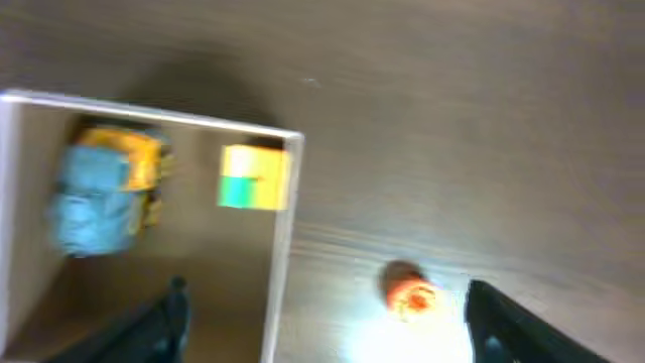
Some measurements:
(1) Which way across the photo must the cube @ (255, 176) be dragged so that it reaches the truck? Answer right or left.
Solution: left
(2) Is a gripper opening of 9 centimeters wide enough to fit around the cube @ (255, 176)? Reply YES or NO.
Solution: YES
